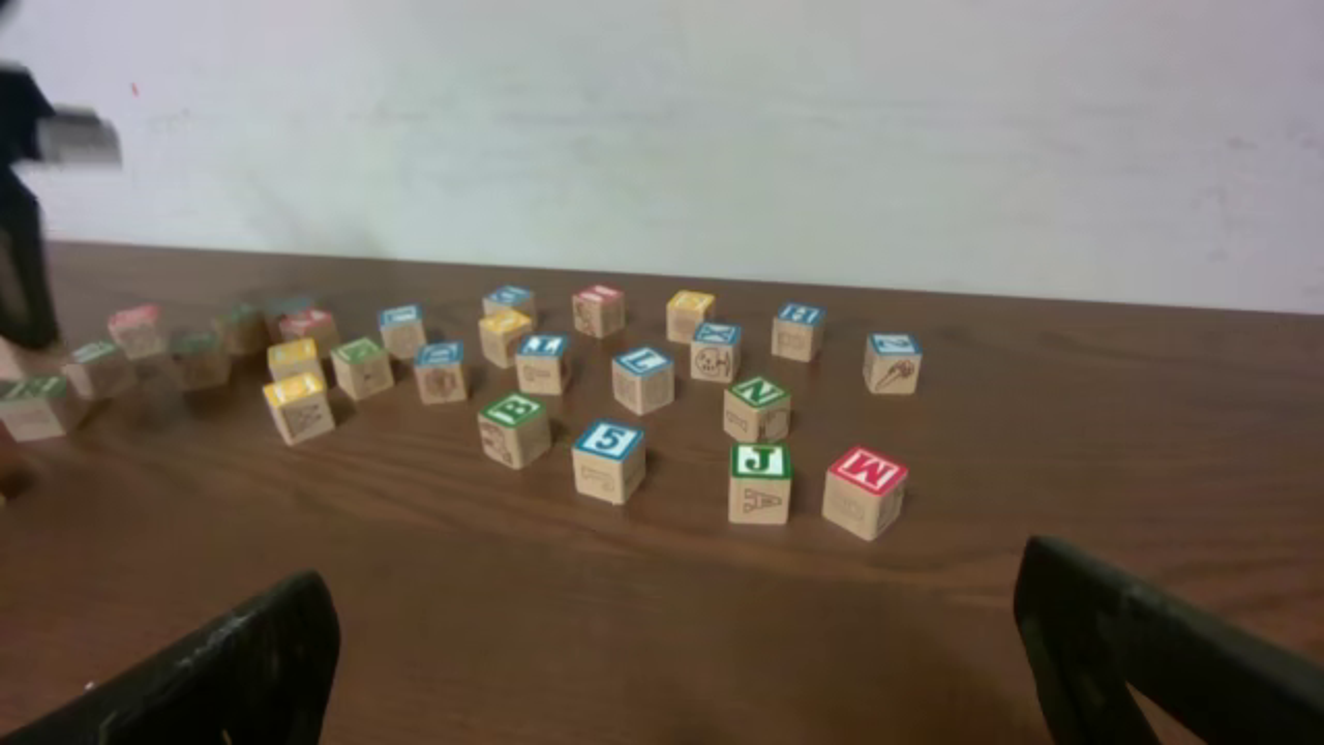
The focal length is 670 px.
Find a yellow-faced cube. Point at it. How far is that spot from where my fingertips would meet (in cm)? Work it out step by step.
Where the fingertips would meet: pixel (653, 616), depth: about 9.5 cm
Yellow-faced cube: pixel (296, 394), depth: about 41.4 cm
Forward = object depth - fingertip depth = 41.4 - 9.5 = 31.9 cm
Right of the fingertips: about -22.2 cm
Down from the fingertips: about -1.9 cm
Distance = sqrt(forward^2 + right^2 + down^2) = sqrt(31.9^2 + (-22.2)^2 + (-1.9)^2) = 38.9 cm
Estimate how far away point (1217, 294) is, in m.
0.532
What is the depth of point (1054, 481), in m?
0.369
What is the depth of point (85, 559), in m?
0.339
